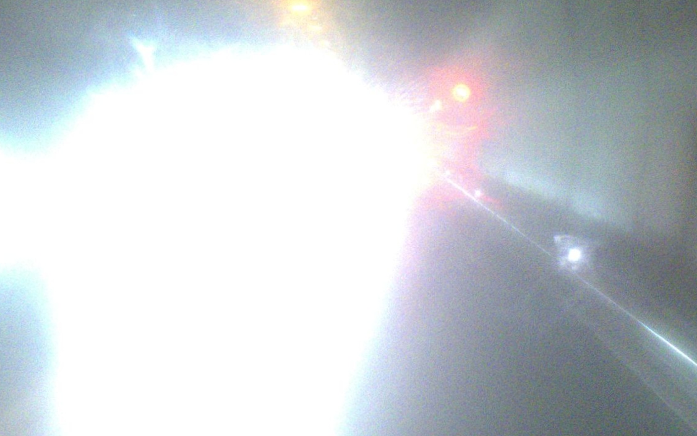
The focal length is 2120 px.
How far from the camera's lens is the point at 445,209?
107 feet

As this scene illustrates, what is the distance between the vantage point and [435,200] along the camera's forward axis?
32.7 metres

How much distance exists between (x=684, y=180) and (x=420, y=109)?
30.1ft

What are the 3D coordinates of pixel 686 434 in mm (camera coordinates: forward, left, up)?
(11219, -1789, -1139)

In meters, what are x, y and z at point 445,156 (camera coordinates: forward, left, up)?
(32.68, -1.50, 0.94)

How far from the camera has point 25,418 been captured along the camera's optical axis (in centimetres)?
1143

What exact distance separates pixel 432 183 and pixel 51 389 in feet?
67.4

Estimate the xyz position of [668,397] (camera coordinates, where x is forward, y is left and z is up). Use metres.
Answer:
(12.56, -1.90, -1.06)

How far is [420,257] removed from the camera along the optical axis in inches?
1289

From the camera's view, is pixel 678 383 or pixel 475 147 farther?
pixel 475 147

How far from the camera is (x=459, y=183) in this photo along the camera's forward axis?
3269 centimetres

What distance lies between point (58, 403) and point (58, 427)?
910mm

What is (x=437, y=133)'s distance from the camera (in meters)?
32.6

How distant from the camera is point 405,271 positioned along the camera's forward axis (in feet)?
108

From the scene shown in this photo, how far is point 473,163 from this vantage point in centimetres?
3256

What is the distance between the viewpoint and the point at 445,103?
32.7m

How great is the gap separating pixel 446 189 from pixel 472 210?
1.69 ft

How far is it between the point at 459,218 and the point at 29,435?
2229 cm

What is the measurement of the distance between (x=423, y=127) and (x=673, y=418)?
20986 millimetres
